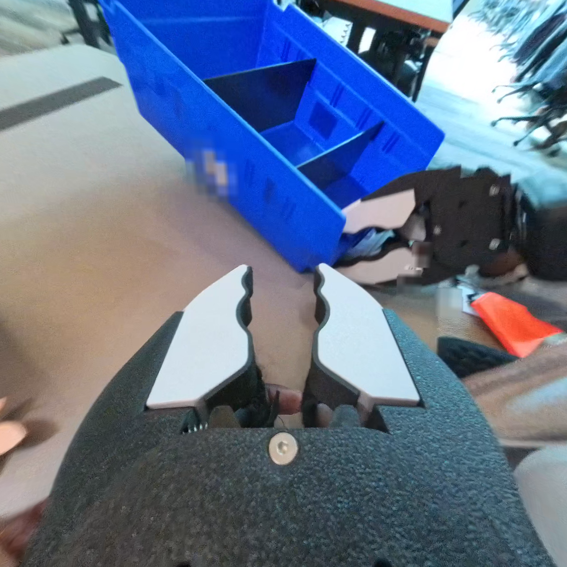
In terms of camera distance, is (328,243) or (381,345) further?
(328,243)

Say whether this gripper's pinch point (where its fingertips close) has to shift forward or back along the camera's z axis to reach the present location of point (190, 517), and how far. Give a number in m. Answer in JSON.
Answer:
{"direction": "back", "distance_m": 0.103}

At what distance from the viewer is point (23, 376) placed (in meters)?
0.165

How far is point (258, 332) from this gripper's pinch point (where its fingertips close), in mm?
86

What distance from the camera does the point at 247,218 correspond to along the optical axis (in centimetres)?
24.3

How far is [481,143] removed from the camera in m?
2.307

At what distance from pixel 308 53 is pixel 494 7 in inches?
261.84

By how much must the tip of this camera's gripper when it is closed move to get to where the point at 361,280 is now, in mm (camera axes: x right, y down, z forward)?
(74, 6, 82)

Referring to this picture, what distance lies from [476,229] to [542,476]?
6.81 inches

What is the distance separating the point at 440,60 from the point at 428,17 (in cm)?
380.1

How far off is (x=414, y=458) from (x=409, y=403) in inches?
0.63

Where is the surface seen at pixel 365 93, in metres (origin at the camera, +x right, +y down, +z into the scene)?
(0.097, -0.224, 0.280)

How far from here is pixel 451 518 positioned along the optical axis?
0.040 meters

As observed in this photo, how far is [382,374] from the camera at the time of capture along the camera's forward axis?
68 millimetres

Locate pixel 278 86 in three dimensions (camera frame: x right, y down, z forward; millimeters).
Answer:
(-6, -232, 280)

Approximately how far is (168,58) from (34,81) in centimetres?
40.7

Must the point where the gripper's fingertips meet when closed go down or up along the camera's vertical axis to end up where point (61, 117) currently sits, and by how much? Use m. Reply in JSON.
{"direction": "up", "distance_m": 0.229}

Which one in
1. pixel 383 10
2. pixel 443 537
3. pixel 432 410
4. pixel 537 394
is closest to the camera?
pixel 443 537

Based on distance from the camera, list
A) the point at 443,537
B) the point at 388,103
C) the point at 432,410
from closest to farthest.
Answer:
the point at 443,537, the point at 432,410, the point at 388,103

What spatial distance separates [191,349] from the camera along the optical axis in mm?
77

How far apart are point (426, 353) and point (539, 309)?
25.8 centimetres

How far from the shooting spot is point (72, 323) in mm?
189

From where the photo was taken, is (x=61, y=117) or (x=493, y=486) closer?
(x=493, y=486)

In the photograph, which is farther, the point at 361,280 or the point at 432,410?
the point at 361,280

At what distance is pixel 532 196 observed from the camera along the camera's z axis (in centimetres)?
12.3

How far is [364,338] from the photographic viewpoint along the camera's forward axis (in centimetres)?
8.0

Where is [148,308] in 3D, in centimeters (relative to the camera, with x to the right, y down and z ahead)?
(-11.6, 2.2, 20.6)
